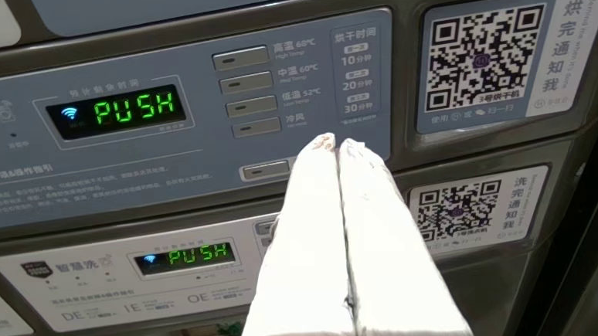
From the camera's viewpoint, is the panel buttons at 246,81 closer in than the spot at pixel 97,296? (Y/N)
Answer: Y.
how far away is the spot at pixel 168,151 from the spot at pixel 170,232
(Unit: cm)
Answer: 7.4
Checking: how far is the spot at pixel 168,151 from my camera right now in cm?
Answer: 28.9
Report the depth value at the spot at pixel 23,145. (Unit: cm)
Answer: 27.6
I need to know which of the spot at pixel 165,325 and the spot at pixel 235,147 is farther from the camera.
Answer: spot at pixel 165,325
